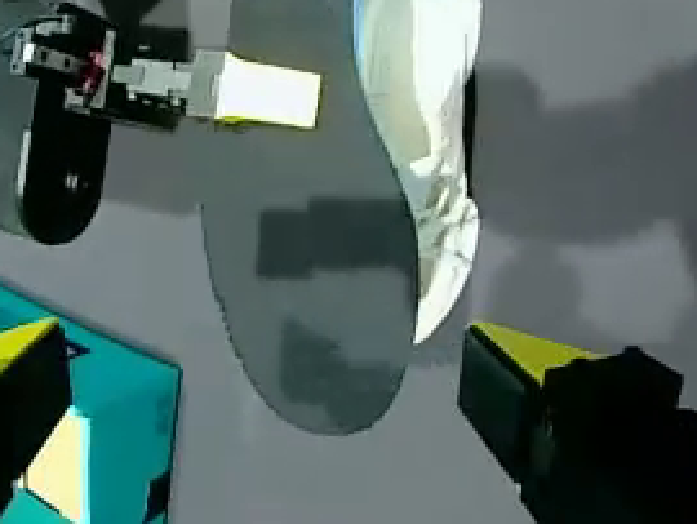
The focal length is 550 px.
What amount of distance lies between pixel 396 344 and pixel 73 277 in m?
0.454

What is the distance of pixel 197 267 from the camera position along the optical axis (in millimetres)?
499

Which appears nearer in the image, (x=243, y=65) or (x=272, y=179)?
(x=243, y=65)

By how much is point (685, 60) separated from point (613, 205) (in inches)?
5.27

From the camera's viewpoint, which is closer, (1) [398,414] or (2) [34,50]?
(2) [34,50]

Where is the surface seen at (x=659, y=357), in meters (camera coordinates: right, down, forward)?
(0.259, 0.093, 0.403)

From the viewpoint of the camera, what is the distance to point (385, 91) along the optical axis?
0.377m

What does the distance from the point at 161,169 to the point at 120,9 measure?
0.595 ft

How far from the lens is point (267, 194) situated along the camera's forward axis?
0.220 m

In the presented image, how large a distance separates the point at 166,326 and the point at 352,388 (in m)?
0.347

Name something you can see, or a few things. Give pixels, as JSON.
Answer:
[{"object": "cream sneaker", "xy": [424, 112]}]

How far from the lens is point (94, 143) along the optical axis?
240mm

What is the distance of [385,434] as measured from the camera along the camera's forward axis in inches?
18.62

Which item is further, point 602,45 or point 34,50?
point 602,45

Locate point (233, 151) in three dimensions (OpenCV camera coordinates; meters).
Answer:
(-0.048, -0.046, 0.221)

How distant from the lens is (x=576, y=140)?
1.306ft

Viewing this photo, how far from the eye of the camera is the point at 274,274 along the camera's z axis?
222 millimetres

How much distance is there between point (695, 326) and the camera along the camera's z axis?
1.288 ft
